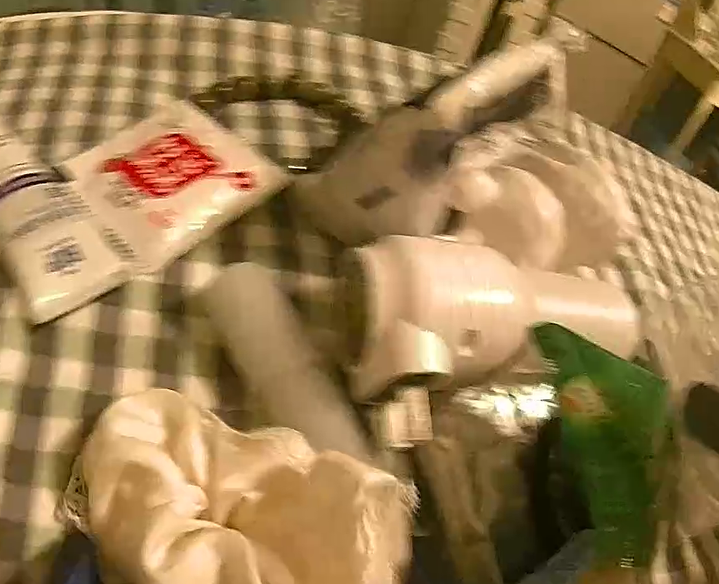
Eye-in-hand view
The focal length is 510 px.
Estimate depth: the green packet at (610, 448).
10.4 cm
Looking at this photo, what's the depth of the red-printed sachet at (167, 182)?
16.3 cm
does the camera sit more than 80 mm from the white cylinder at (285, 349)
Yes
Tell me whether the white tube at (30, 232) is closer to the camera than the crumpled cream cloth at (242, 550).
No
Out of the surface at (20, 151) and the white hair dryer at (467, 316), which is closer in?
The white hair dryer at (467, 316)
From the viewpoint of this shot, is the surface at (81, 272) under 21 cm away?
Yes
